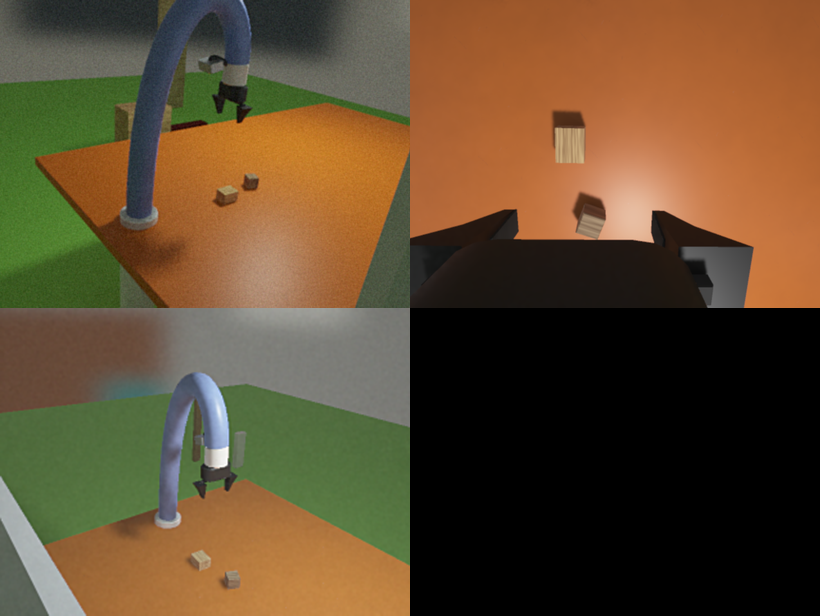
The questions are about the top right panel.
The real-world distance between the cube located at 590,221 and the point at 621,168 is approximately 8.7 centimetres.
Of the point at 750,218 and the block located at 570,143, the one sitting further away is the point at 750,218.
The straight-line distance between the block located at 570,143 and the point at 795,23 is 34.4 centimetres.
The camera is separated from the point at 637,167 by 36.2 centimetres.
